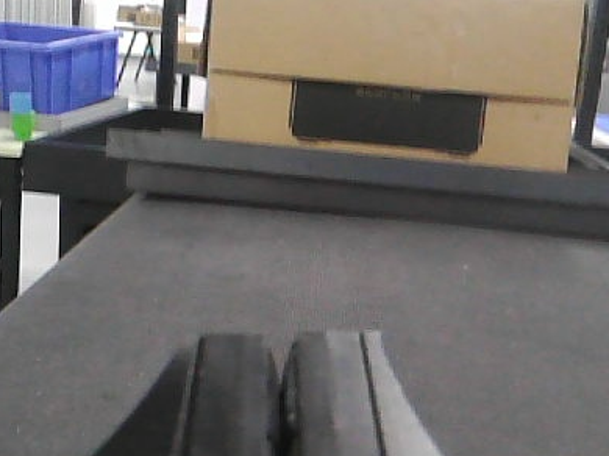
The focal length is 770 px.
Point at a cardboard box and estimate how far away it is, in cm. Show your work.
Pixel: (462, 77)
Opposite edges: (208, 57), (575, 83)
Size in the image = √((575 - 208)² + (83 - 57)²) = 368 px
Real size ≈ 46.8 cm
Distance from the camera = focal length · real size / size in the image = 770 · 46.8 / 368 = 97.9 cm
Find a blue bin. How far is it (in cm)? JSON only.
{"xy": [63, 64], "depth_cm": 148.4}
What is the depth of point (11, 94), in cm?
133.4
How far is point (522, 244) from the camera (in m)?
0.894
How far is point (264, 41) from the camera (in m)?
0.970
